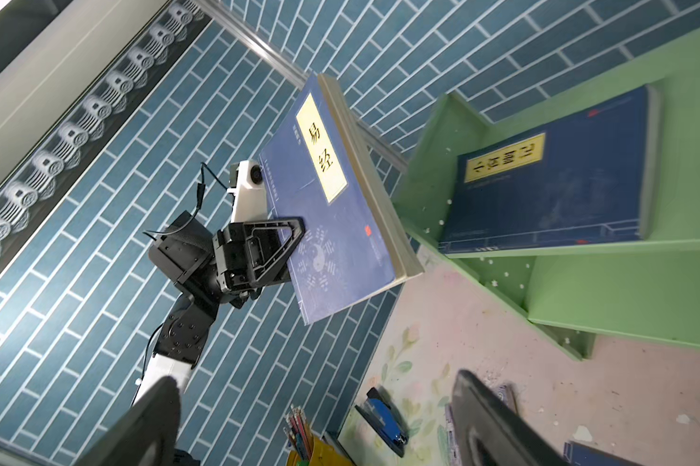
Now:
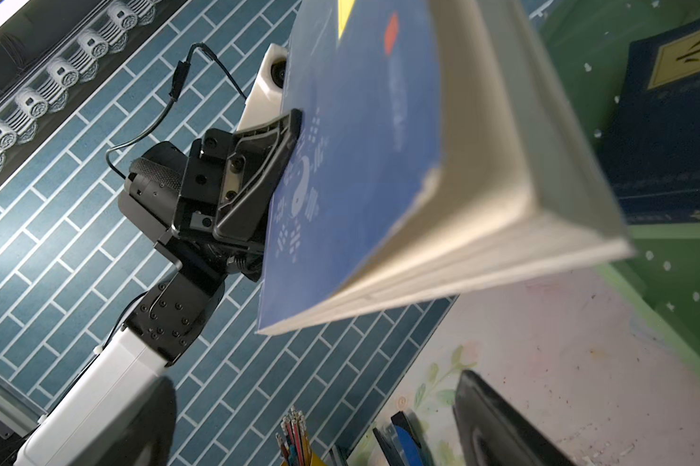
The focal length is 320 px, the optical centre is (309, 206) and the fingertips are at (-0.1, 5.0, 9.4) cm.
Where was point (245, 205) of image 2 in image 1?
[274, 266]
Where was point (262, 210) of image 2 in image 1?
[282, 266]
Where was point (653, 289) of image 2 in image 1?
[482, 275]
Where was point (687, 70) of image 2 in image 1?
[476, 177]
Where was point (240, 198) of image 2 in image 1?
[270, 263]
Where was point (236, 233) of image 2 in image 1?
[266, 280]
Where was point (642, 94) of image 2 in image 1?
[462, 185]
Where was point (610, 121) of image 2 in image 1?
[454, 195]
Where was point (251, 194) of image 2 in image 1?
[278, 261]
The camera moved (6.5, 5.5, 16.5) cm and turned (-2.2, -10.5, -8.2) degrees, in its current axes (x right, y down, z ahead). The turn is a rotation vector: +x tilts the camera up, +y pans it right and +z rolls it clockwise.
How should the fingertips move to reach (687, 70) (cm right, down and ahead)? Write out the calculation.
Match in image 1: (476, 177)
Lens distortion: small
With the camera's turn undone = (476, 177) rotated by (2.2, 10.5, 8.2) degrees = (564, 192)
Parallax in x = 564 - 687 = -123 px
Pixels from centre = 564 - 309 = 255 px
Depth = (focal length * move right - pixels from centre * move ahead) / parallax = (320 * 6.5 - 255 * 16.5) / (-123) = (2080 - 4207.5) / (-123) = -2127.5 / (-123) = 17.3 cm
Right of the camera ~ 20.4 cm
Down from the camera ~ -7.0 cm
Offset = (right, down, depth) - fingertips = (20.4, -7.0, 17.3) - (-0.1, 5.0, 9.4) = (20.5, -12.0, 7.9) cm
Would the fingertips close on that exact spot? no
